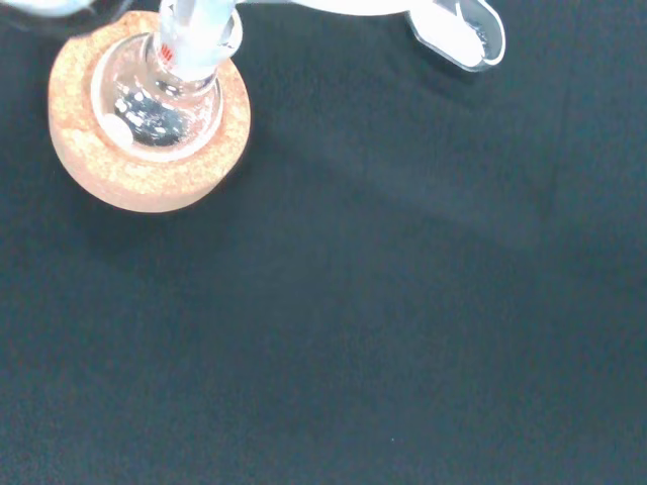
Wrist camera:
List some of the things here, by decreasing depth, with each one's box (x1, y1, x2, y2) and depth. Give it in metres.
round cork ring: [49, 11, 251, 213], 0.237 m
clear glass flask: [91, 0, 242, 163], 0.231 m

